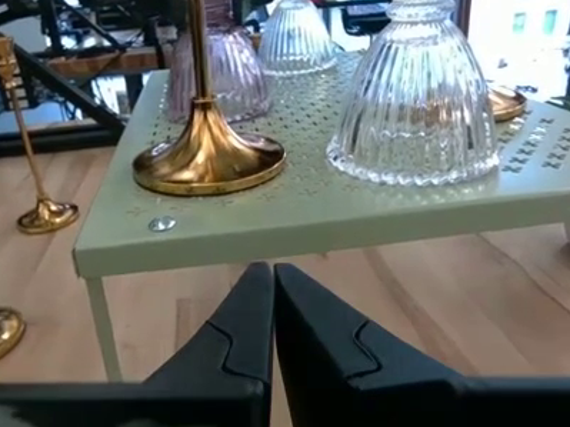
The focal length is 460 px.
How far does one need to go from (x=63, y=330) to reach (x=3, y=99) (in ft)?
1.823

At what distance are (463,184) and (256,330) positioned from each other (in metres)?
0.127

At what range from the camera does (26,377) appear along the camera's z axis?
292mm

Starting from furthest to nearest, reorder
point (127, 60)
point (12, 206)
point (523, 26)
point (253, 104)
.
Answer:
1. point (523, 26)
2. point (127, 60)
3. point (12, 206)
4. point (253, 104)

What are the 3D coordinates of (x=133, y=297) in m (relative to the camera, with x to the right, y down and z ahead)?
(-0.123, 0.068, 0.367)

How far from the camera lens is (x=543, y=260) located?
40.0 cm

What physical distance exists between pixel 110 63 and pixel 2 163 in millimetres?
1041

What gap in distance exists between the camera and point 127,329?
33.4 centimetres

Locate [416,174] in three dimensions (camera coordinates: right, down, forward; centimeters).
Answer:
(4.7, -1.4, 17.5)

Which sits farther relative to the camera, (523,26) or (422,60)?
(523,26)

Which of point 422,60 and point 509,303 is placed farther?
point 509,303

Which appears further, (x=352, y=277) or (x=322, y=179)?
(x=352, y=277)

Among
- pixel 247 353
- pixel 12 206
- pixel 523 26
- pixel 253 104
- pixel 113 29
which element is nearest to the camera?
pixel 247 353

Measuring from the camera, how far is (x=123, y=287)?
1.245 ft

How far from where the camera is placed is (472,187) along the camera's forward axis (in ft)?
0.567

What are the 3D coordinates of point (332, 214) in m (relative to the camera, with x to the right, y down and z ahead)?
(0.015, 0.000, 0.160)

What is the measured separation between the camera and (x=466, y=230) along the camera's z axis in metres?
0.165

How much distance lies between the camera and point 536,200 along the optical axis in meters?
0.167

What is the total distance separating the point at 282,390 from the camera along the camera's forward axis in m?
0.285

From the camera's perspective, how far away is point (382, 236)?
161 millimetres

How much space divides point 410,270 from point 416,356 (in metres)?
0.337

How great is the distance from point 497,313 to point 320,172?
0.220 m

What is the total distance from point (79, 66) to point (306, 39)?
147.7cm
